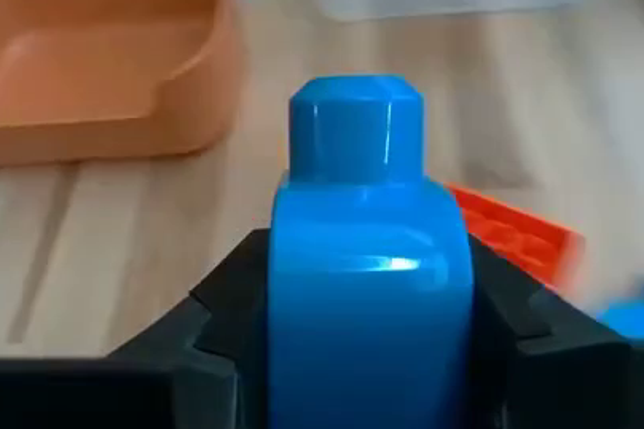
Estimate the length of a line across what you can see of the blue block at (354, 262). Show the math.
Actual span: about 3.0 cm
Opposite edges: (270, 262), (471, 262)
Span in pixels = 471 - 270 = 201 px
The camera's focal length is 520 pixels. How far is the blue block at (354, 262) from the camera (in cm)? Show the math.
Depth = focal length * actual span / span in pixels = 520 * 3.0 / 201 = 7.8 cm
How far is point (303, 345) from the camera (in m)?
0.077
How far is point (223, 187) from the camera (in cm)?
29.4
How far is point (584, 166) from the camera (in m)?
0.271
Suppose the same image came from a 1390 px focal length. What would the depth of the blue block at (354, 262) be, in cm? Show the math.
Depth = focal length * actual span / span in pixels = 1390 * 3.0 / 201 = 20.7 cm
